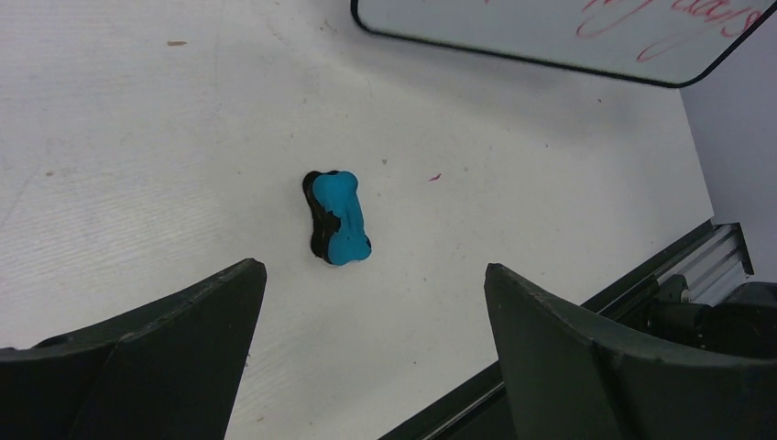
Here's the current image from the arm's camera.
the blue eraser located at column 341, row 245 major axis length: 7cm
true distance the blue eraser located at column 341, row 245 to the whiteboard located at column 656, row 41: 29cm
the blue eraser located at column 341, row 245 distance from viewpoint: 31cm
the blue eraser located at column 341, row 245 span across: 4cm
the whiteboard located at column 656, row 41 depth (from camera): 30cm
